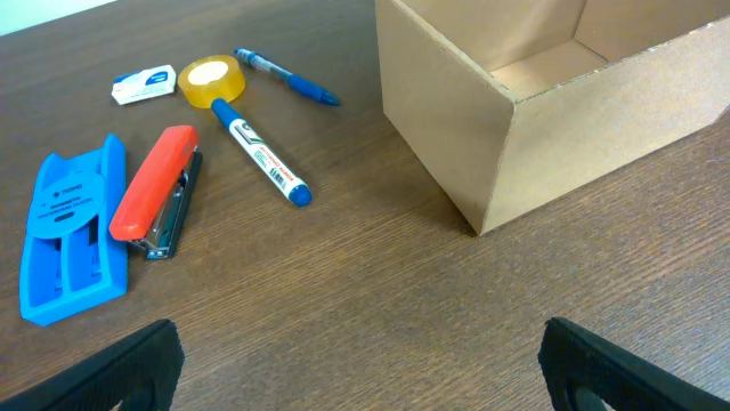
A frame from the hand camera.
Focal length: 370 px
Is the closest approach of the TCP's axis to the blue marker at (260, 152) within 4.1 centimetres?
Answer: no
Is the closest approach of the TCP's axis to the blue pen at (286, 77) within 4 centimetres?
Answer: no
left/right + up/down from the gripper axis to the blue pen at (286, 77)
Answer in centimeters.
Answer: left by 7.0 and up by 3.1
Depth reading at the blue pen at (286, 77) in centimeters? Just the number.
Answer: 32.9
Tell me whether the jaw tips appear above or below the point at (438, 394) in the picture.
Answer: above
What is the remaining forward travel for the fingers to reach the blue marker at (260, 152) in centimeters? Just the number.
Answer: 18.9
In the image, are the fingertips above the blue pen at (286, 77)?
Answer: no
